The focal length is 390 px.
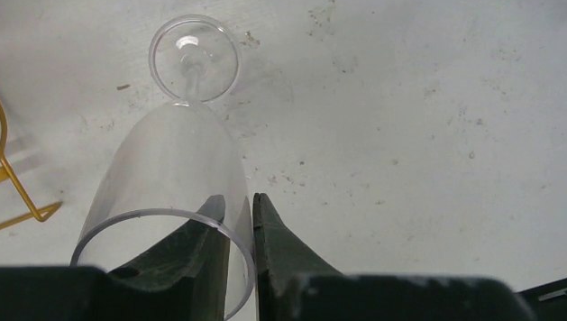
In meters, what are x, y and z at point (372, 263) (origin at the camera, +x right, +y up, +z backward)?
(0.095, -0.111, -0.429)

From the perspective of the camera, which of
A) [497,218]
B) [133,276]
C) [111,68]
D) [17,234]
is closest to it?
[133,276]

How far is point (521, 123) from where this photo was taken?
0.404 m

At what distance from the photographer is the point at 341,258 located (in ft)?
1.391

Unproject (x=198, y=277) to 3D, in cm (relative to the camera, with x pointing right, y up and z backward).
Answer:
(-1.6, -2.2, -7.2)

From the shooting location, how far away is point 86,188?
0.375m

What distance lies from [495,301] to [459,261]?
452mm

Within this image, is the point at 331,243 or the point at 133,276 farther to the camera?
the point at 331,243

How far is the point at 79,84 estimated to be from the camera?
348 mm

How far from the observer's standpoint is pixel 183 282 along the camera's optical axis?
65mm

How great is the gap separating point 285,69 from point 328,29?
0.054 meters

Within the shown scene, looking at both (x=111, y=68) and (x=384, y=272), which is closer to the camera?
(x=111, y=68)

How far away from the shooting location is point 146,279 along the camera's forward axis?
0.068 metres

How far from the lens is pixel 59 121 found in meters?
0.355

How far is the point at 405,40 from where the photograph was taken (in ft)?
1.213

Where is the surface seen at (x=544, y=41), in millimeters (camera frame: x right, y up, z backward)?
(247, 113, -384)

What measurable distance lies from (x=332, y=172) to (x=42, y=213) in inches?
11.56

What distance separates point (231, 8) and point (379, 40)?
140mm

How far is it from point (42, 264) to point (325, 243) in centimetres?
29.8

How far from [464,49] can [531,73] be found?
7.3 cm

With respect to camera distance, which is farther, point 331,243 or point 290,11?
point 331,243

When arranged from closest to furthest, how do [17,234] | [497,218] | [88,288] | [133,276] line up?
[88,288], [133,276], [17,234], [497,218]

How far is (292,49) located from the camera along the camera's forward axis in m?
0.361
